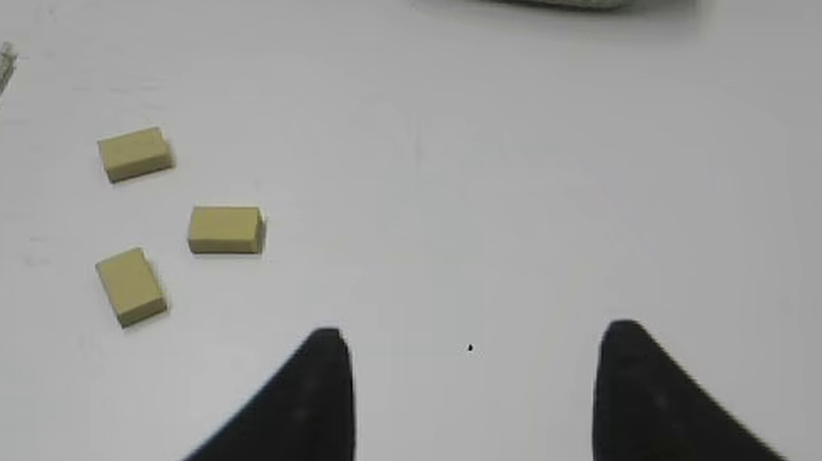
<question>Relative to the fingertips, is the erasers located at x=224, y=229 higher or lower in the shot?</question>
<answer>higher</answer>
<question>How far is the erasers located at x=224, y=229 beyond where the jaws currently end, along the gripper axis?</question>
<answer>9.9 inches</answer>
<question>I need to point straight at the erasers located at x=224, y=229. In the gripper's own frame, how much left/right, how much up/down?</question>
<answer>left: 4.5 inches, then down: 3.6 inches</answer>
